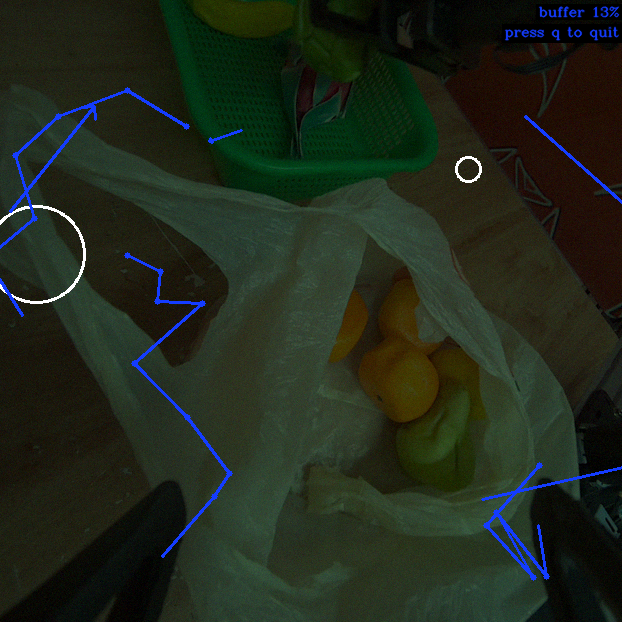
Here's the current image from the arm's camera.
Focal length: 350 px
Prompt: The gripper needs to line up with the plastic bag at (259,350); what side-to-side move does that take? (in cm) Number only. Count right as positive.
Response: -5.2

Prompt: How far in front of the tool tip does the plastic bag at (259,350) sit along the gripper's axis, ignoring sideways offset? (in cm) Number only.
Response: 10.4

